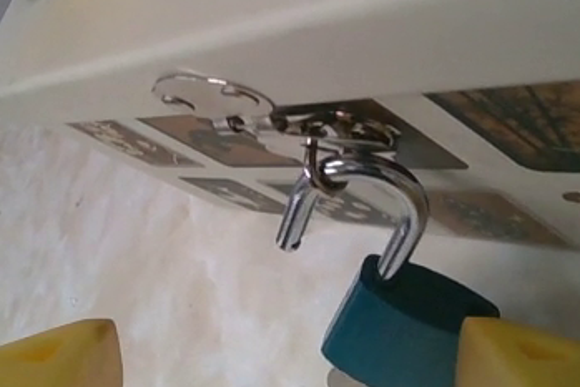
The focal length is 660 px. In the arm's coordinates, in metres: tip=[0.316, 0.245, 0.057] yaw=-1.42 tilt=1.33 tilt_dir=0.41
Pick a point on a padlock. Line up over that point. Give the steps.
Padlock: at (406, 331)
Going straight down, the gripper lands at: (375, 385)
Offset right in the picture ≈ 0.008 m
Offset up in the picture ≈ 0.006 m
Picture right, in the arm's axes = (cos(yaw), sin(yaw)) = (cos(-1.42), sin(-1.42)) = (0.150, -0.989)
Picture up, in the arm's axes = (-sin(yaw), cos(yaw)) = (0.989, 0.150)
Move = offset right × picture right + offset up × picture up = 0.008 × (0.150, -0.989) + 0.006 × (0.989, 0.150) = (0.007, -0.007) m
New position = tip + move = (0.316, 0.245) + (0.007, -0.007) = (0.323, 0.238) m
Distance to move = √(0.007² + (-0.007)²) = 0.010 m
Lined up before moving (within 0.02 m)? 0.010 < 0.02, so yes
